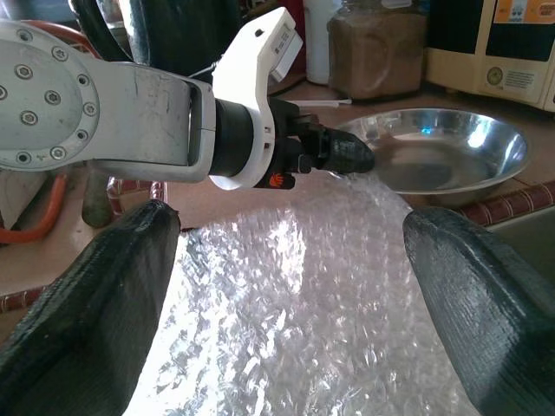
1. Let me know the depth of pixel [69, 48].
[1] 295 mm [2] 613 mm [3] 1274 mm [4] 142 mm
[4] 142 mm
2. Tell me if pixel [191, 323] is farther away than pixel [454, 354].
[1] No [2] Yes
[2] Yes
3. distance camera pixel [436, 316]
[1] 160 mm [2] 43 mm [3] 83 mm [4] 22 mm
[3] 83 mm
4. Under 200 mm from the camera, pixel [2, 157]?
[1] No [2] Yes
[2] Yes
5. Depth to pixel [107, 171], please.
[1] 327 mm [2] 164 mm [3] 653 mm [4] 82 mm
[2] 164 mm
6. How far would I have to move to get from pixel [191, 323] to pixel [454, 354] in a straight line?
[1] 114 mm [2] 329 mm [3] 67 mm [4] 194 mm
[1] 114 mm
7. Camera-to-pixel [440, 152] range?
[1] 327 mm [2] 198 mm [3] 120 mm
[1] 327 mm
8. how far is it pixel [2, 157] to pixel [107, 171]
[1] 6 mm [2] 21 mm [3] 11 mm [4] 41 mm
[4] 41 mm
